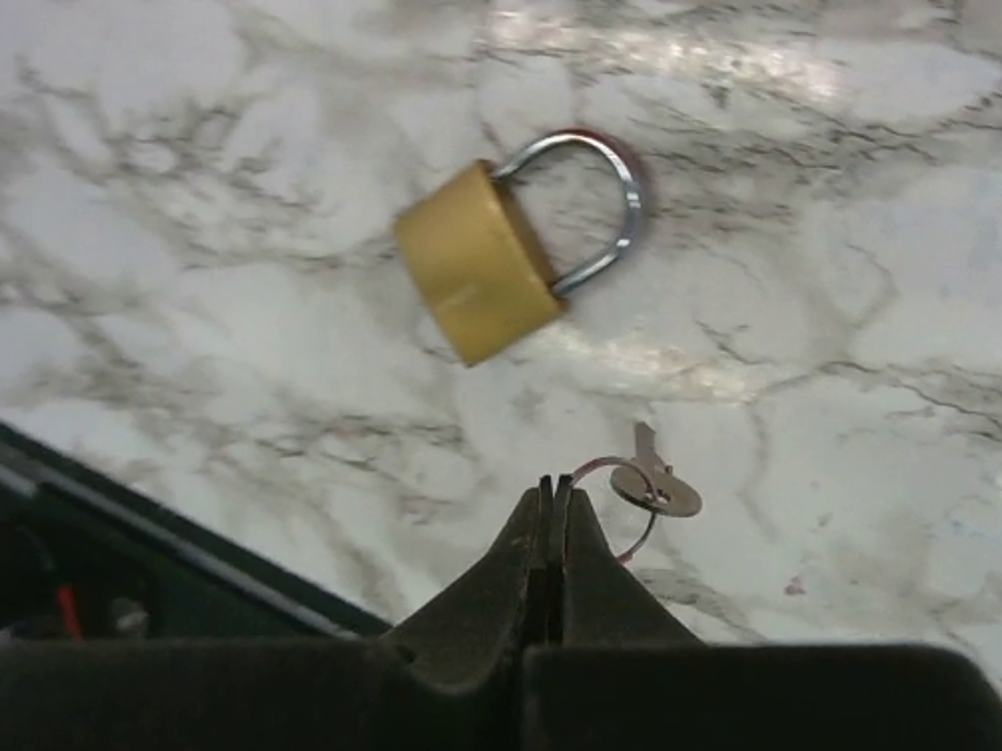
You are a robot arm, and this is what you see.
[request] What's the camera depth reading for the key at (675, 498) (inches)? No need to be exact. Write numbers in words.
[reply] Twelve inches
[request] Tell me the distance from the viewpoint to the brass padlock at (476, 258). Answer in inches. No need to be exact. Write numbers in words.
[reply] Twelve inches
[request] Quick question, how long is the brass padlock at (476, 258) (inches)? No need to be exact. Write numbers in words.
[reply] Four inches
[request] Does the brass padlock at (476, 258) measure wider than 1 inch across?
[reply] Yes
